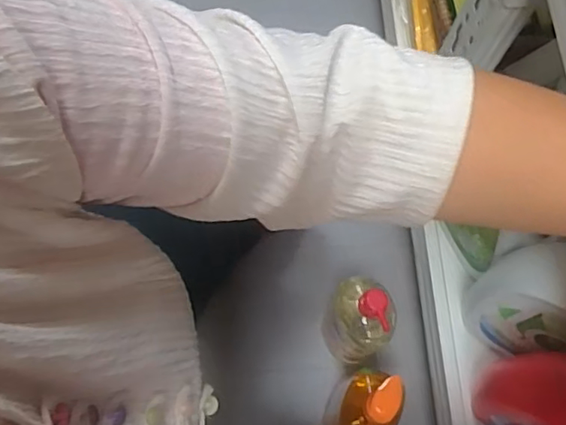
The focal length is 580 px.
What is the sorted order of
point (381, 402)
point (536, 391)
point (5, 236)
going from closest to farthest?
point (5, 236)
point (536, 391)
point (381, 402)

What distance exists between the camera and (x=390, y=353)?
2.996ft

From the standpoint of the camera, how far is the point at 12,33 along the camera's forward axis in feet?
0.66

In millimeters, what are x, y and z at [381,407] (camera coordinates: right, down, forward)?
(117, 231, 681)

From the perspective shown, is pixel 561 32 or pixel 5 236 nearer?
pixel 5 236

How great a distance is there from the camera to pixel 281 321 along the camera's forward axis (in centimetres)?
93.2

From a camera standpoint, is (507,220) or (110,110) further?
(507,220)

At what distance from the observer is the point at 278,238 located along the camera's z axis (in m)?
0.95

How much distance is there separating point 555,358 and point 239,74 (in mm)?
489

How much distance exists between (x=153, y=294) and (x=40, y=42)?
172mm

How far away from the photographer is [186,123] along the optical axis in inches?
10.07

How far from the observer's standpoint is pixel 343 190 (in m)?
0.32

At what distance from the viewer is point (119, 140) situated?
24.1cm

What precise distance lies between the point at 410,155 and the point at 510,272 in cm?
38.3

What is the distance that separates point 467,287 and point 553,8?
38.0cm

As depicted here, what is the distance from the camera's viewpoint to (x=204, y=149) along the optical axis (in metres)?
0.27

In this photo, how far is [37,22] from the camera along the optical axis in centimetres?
21.2

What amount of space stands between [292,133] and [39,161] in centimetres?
12.4

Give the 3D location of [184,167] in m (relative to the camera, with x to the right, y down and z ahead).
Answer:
(-0.047, -0.021, 0.272)

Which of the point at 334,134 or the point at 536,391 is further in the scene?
the point at 536,391

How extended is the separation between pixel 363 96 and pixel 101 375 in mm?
189

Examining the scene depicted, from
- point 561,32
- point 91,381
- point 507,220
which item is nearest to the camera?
point 91,381

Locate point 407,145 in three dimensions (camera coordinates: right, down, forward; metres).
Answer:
(0.065, -0.035, 0.299)
